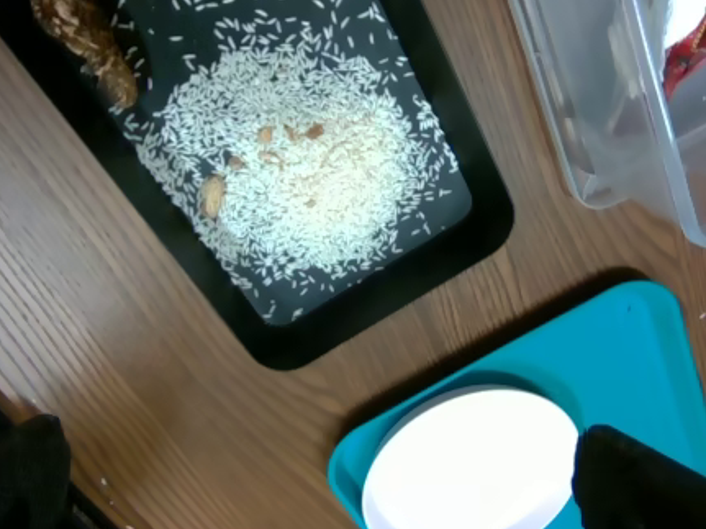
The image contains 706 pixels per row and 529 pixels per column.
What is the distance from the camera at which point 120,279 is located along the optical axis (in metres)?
0.332

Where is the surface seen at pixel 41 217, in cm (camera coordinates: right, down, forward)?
(-18.6, -2.8, 30.6)

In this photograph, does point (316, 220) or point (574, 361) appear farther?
point (574, 361)

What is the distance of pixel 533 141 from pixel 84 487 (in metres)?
0.406

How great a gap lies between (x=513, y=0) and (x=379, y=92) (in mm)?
95

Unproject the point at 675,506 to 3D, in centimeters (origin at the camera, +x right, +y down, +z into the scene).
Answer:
(4.2, 3.2, 7.2)

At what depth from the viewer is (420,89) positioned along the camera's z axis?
0.323m

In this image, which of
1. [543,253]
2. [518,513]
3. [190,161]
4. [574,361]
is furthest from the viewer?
[518,513]

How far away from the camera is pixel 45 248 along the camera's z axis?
313 mm

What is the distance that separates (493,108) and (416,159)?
58 millimetres

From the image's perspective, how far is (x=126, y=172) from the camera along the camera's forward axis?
301 millimetres

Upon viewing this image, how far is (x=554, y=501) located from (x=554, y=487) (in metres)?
0.014

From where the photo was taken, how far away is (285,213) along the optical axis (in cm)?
33.5

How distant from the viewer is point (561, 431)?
44.7 centimetres

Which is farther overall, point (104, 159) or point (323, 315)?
point (323, 315)

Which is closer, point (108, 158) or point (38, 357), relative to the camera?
point (108, 158)

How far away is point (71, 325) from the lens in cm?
33.7

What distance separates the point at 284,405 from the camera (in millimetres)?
397

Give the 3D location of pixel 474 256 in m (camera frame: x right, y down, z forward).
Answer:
(0.078, -0.005, 0.351)

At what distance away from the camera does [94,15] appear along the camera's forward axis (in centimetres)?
25.9

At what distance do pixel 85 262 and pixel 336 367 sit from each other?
0.612ft

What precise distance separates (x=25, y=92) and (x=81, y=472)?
270mm

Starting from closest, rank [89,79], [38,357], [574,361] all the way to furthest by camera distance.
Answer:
[89,79] → [38,357] → [574,361]
